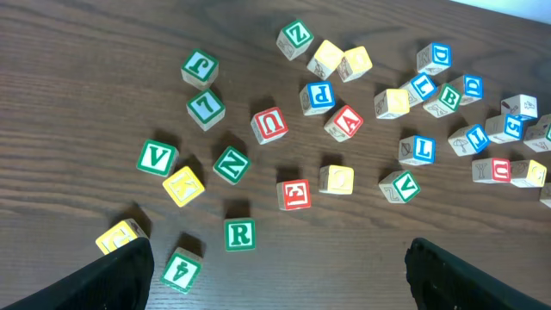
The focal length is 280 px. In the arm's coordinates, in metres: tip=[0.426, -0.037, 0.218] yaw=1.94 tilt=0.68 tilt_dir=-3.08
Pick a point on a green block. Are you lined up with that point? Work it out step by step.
Green block: pixel (239, 232)
Going straight down, the gripper lands at: (229, 223)
Error right in the picture ≈ 0.011 m
Error up in the picture ≈ -0.008 m
Picture right, in the arm's axes = (cos(yaw), sin(yaw)) = (cos(1.94), sin(1.94)) = (-0.361, 0.933)
Picture up, in the arm's axes = (-sin(yaw), cos(yaw)) = (-0.933, -0.361)
Move = error right × picture right + error up × picture up = 0.011 × (-0.361, 0.933) + (-0.008) × (-0.933, -0.361) = (0.003, 0.013) m
New position = tip + move = (0.426, -0.037) + (0.003, 0.013) = (0.429, -0.024) m
Distance to move = √(0.003² + 0.013²) = 0.013 m
Lined up (within 0.02 m)? 0.013 < 0.02, so yes
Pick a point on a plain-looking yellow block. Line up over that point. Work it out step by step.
Plain-looking yellow block: pixel (125, 232)
Going straight down, the gripper lands at: (229, 223)
Error right in the picture ≈ -0.095 m
Error up in the picture ≈ -0.008 m
Picture right, in the arm's axes = (cos(yaw), sin(yaw)) = (cos(1.94), sin(1.94)) = (-0.361, 0.933)
Picture up, in the arm's axes = (-sin(yaw), cos(yaw)) = (-0.933, -0.361)
Move = error right × picture right + error up × picture up = -0.095 × (-0.361, 0.933) + (-0.008) × (-0.933, -0.361) = (0.042, -0.086) m
New position = tip + move = (0.426, -0.037) + (0.042, -0.086) = (0.468, -0.123) m
Distance to move = √(0.042² + (-0.086)²) = 0.096 m
Lined up to begin with (within 0.02 m)? 0.096 ≥ 0.02, so no
